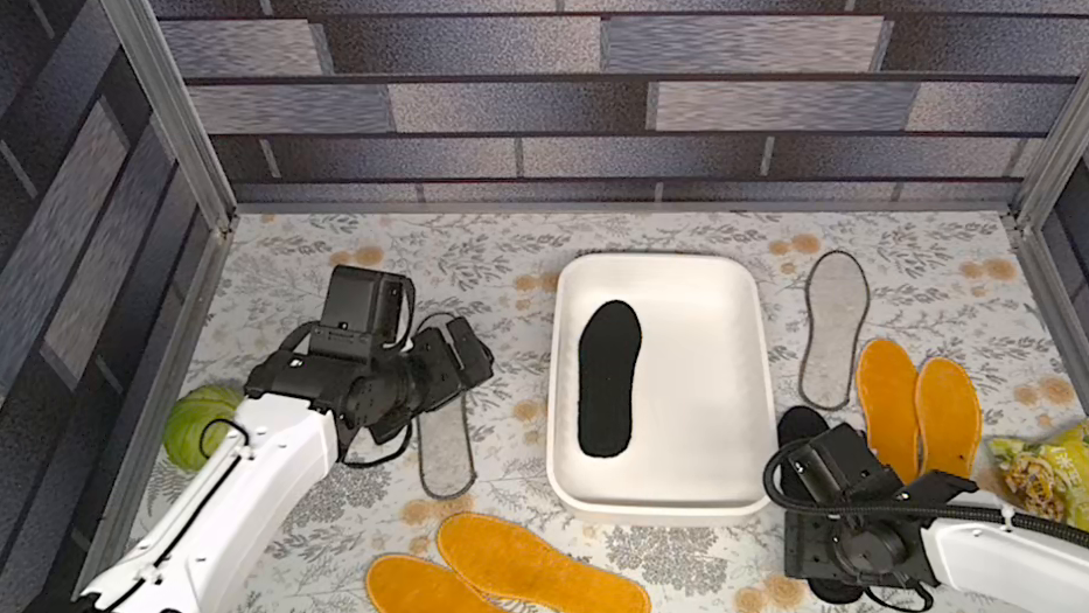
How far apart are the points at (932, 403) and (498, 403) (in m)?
0.523
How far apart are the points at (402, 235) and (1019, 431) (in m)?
0.838
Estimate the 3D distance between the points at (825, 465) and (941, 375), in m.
0.397
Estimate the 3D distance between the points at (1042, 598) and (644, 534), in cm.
44.9
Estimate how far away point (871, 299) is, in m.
1.131
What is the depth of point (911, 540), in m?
0.635
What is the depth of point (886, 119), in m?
1.171
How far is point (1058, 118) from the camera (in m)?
1.150
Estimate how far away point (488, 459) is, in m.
0.981
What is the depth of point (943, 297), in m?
1.140
